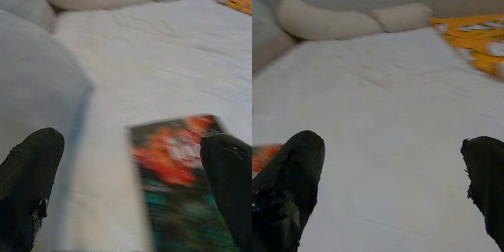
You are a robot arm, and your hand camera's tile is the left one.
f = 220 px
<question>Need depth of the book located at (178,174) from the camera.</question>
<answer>About 28.5 centimeters</answer>
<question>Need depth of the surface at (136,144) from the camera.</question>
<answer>About 32.8 centimeters</answer>
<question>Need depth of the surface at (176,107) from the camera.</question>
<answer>About 40.6 centimeters</answer>
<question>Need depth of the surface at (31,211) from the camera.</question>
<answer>About 6.9 centimeters</answer>
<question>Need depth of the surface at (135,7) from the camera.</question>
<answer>About 93.2 centimeters</answer>
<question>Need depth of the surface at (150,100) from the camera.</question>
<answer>About 42.4 centimeters</answer>
